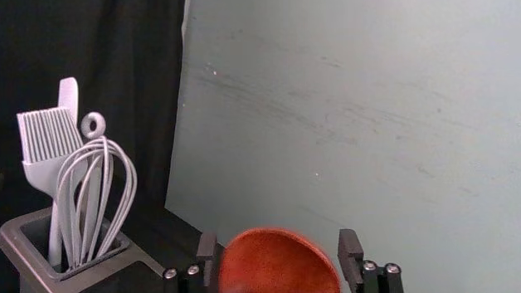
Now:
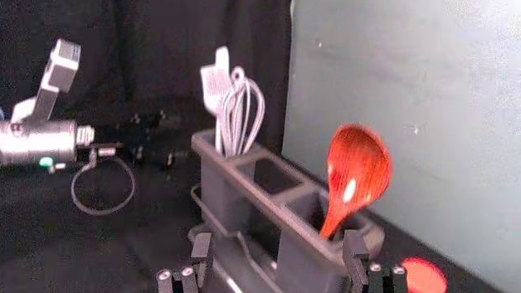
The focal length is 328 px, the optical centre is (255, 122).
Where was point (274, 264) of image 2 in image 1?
out of view
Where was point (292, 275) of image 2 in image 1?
out of view
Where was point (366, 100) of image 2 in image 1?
[265, 138]
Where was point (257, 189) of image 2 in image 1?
out of view
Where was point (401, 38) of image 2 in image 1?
[304, 74]
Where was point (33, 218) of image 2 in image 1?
out of view
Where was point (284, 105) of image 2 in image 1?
[170, 138]
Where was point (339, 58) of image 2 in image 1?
[237, 89]
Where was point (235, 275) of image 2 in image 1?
out of view
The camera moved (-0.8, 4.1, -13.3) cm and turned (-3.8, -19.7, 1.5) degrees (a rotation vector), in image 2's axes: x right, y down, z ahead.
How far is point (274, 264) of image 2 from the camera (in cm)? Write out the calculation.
Match in image 1: out of view, so can't triangulate
Depth ≈ 41.1 cm
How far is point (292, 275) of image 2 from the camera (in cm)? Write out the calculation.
Match in image 1: out of view, so can't triangulate
Depth ≈ 29.4 cm
